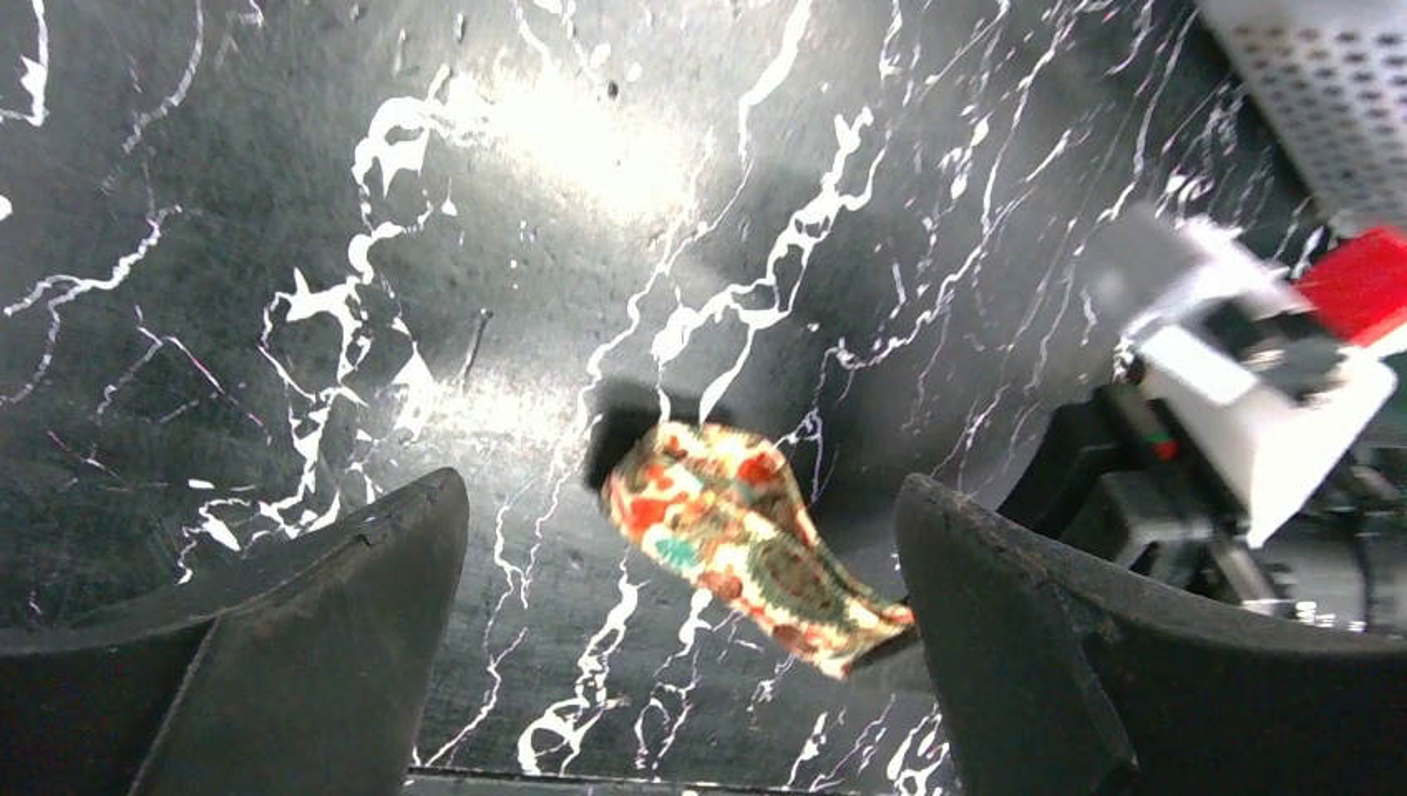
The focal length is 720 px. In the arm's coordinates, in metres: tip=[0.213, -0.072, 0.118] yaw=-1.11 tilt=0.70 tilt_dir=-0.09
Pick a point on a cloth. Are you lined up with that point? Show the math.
Cloth: pixel (701, 496)
Where the gripper would land if it went straight down: (557, 374)
Offset right in the image ≈ 0.041 m
Offset up in the image ≈ -0.041 m
Image right, in the arm's axes = (cos(yaw), sin(yaw)) = (cos(-1.11), sin(-1.11)) = (0.445, -0.896)
Image up, in the arm's axes = (-sin(yaw), cos(yaw)) = (0.896, 0.445)
Move = offset right * image right + offset up * image up = 0.041 * (0.445, -0.896) + (-0.041) * (0.896, 0.445) = (-0.018, -0.055) m
New position = tip + move = (0.213, -0.072) + (-0.018, -0.055) = (0.195, -0.127) m
Distance to move = sqrt((-0.018)^2 + (-0.055)^2) = 0.058 m
Lined up (within 0.02 m)? 0.058 >= 0.02, so no
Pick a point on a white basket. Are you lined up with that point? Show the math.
White basket: pixel (1316, 50)
Where the gripper would land if it went straight down: (557, 374)
Offset right in the image ≈ 0.287 m
Offset up in the image ≈ 0.113 m
Image right, in the arm's axes = (cos(yaw), sin(yaw)) = (cos(-1.11), sin(-1.11)) = (0.445, -0.896)
Image up, in the arm's axes = (-sin(yaw), cos(yaw)) = (0.896, 0.445)
Move = offset right * image right + offset up * image up = 0.287 * (0.445, -0.896) + 0.113 * (0.896, 0.445) = (0.229, -0.207) m
New position = tip + move = (0.213, -0.072) + (0.229, -0.207) = (0.442, -0.279) m
Distance to move = sqrt(0.229^2 + (-0.207)^2) = 0.309 m
Lined up (within 0.02 m)? 0.309 >= 0.02, so no
